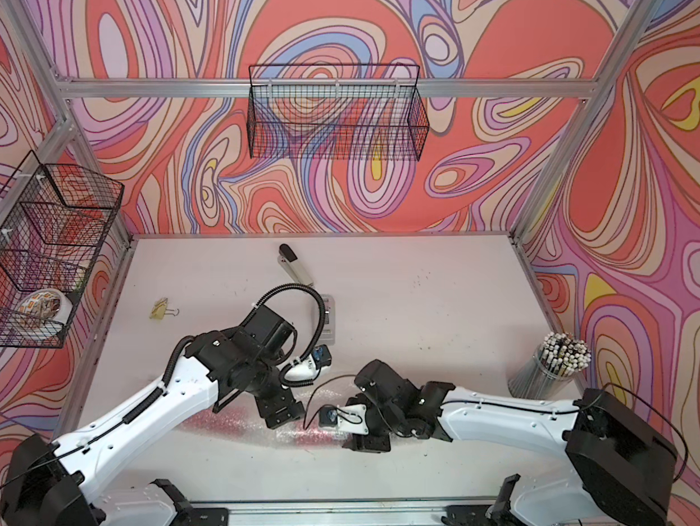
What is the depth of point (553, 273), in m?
1.098
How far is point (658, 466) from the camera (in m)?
0.450
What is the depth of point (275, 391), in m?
0.666
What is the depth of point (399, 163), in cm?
109.2
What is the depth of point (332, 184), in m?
1.144
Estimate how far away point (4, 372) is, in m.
0.777
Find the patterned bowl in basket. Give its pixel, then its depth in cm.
(46, 311), 73.3 cm
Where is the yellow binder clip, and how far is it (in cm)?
(158, 311), 103.5 cm
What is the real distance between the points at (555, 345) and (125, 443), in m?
0.756
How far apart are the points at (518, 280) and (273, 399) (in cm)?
80.5
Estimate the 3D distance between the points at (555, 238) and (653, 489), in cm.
79.6
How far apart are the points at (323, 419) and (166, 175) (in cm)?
76.5
